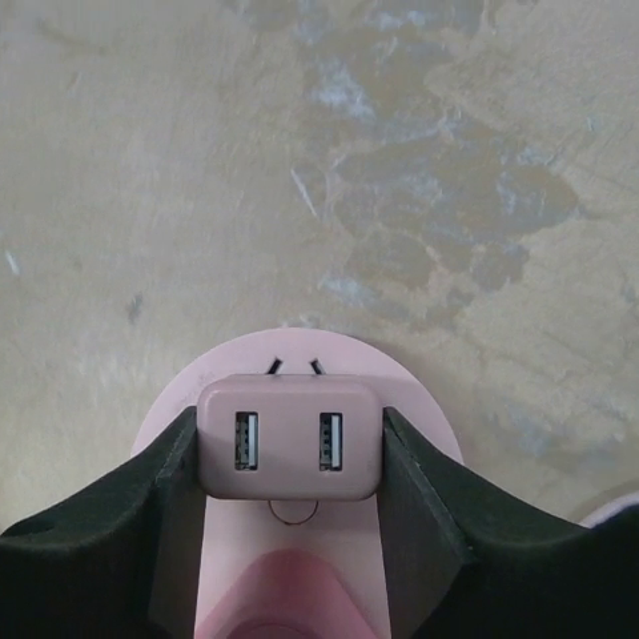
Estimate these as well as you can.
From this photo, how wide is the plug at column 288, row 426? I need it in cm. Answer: The real-world width of the plug at column 288, row 426 is close to 2.7 cm.
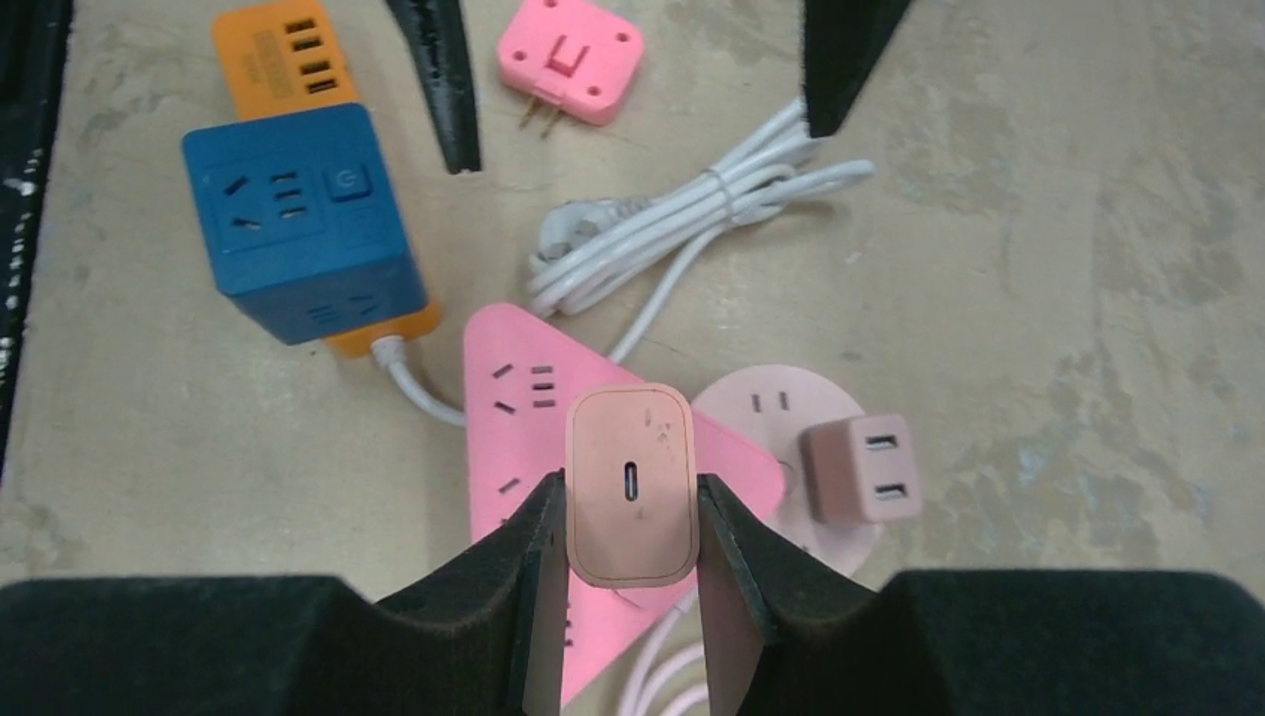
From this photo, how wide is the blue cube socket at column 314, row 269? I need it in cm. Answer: The real-world width of the blue cube socket at column 314, row 269 is close to 5.8 cm.
